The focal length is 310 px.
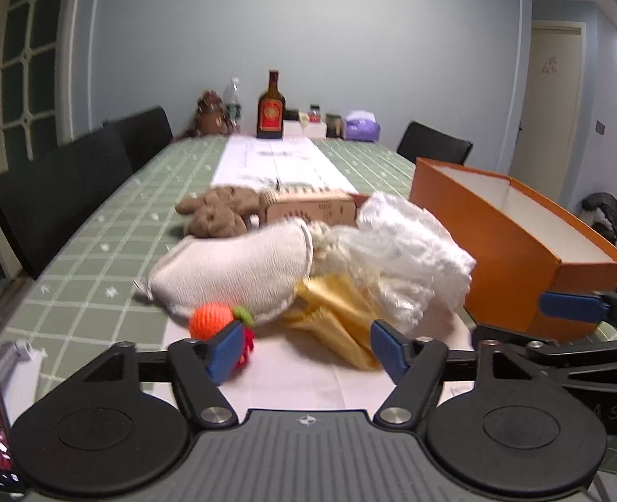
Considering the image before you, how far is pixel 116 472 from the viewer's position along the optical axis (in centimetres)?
3.6

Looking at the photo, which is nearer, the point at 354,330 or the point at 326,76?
the point at 354,330

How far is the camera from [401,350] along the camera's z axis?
0.335 ft

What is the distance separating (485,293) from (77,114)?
4.918ft

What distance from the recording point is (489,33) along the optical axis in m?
1.041

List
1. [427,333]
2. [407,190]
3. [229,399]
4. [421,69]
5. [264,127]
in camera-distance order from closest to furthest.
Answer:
[229,399] < [427,333] < [407,190] < [264,127] < [421,69]

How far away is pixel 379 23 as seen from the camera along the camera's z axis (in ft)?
3.280

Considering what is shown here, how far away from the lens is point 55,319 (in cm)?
22.4

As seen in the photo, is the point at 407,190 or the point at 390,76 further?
the point at 390,76

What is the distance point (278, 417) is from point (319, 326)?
0.587 feet

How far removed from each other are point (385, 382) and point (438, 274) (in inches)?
3.95

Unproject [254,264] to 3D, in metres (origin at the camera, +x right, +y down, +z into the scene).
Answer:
(-0.047, 0.012, 0.262)

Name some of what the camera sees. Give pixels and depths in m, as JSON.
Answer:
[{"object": "table", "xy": [113, 226], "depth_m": 0.397}, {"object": "yellow cloth", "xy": [338, 320], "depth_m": 0.234}, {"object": "brown plush toy", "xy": [215, 215], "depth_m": 0.344}, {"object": "cream fabric pouch", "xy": [232, 271], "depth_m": 0.264}, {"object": "wooden radio box", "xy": [310, 207], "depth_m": 0.353}, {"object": "small orange knitted ball", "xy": [209, 321], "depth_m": 0.213}]

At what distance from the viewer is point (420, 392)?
68 millimetres

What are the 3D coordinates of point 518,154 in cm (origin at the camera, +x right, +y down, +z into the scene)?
(201.0, -92.3, 231.3)

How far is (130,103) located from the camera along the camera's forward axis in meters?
0.989

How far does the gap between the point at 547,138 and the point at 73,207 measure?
302.6cm

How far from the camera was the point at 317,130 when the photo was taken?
112.8 centimetres
